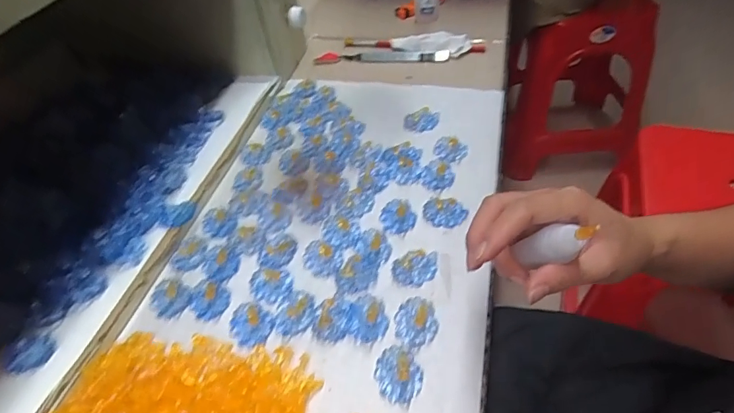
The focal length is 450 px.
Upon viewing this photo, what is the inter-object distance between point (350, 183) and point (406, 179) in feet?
0.18

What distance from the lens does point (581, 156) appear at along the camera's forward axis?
128.3cm

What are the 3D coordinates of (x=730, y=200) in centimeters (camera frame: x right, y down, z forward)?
(62.8, -1.1, 77.5)

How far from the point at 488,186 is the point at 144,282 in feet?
1.30

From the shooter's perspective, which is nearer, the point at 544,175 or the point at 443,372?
the point at 443,372

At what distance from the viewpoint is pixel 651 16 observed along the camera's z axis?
3.848 ft

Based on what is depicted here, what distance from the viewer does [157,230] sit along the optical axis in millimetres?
398

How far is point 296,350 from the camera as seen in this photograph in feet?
1.08

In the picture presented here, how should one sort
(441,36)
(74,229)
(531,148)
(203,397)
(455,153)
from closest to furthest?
(203,397) → (74,229) → (455,153) → (441,36) → (531,148)

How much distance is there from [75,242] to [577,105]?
1.55m

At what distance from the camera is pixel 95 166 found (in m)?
0.41

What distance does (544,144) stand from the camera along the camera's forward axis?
1283 millimetres

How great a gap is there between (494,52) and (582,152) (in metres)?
0.84

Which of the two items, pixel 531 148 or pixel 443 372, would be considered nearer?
pixel 443 372

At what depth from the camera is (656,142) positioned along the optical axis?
771mm

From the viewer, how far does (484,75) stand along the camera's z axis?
0.59 m

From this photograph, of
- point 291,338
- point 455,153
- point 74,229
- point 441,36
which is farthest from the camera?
point 441,36

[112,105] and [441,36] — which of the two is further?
[441,36]

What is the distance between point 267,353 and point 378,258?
0.11m

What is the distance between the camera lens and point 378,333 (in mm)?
328

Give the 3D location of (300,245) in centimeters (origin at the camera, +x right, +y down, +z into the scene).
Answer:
(-5.8, 3.4, 39.3)

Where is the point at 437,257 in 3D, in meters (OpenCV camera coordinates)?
(0.058, 0.042, 0.368)
